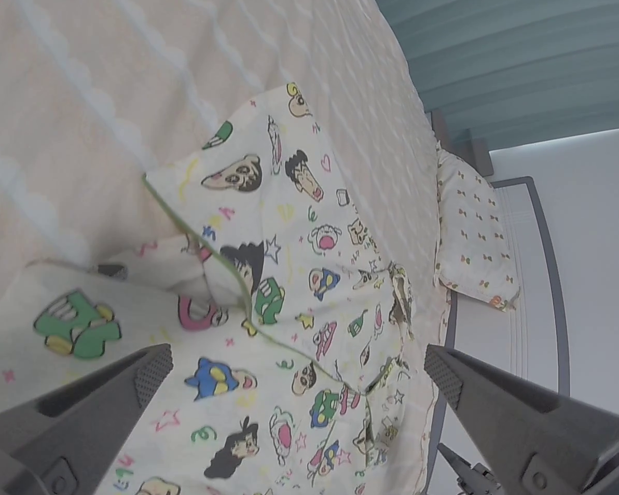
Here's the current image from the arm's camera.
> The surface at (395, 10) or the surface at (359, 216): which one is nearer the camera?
The surface at (359, 216)
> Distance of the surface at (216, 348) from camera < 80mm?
No
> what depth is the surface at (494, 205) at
Roughly 1091mm
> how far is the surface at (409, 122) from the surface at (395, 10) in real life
Roughly 757mm
